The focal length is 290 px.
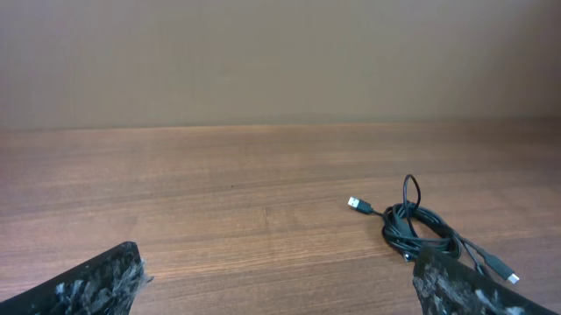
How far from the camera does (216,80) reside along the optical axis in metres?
0.58

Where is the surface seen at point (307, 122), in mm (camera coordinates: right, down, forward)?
(61, -83, 665)

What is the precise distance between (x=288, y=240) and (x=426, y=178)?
0.28 metres

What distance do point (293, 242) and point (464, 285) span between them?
275mm

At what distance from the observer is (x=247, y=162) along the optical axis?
0.49 m

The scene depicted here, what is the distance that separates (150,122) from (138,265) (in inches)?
22.05

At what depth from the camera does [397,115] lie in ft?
2.33

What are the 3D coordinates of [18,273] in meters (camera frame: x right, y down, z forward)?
(-0.260, 0.114, 0.279)

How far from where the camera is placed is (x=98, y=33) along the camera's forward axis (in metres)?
0.50

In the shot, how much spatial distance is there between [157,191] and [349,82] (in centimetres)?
46.1

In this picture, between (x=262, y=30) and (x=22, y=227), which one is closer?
(x=22, y=227)

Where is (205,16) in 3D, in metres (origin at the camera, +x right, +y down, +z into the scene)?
(-0.139, -0.262, 0.519)

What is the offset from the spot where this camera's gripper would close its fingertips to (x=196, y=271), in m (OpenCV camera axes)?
(-0.086, 0.084, 0.198)

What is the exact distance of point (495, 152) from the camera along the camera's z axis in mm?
580

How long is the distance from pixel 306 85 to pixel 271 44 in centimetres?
11.6

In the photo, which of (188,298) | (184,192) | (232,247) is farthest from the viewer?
(184,192)

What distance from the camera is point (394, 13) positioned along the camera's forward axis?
22.98 inches

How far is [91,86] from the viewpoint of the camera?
1.762ft

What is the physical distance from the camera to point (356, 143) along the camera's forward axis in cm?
58.4

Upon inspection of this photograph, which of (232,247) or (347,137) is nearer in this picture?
(232,247)

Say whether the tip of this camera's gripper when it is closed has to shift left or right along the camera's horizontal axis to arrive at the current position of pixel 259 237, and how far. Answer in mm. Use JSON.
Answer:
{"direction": "left", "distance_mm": 25}

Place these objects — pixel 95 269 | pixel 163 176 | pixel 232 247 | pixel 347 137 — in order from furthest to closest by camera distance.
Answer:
pixel 347 137, pixel 163 176, pixel 232 247, pixel 95 269

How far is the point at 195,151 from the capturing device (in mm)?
512

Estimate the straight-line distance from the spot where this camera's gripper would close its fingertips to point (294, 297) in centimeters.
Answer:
20.6

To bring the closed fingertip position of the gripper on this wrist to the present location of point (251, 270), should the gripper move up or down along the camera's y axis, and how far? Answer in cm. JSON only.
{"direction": "down", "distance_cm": 8.5}

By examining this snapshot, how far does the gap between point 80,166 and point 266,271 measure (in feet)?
1.17
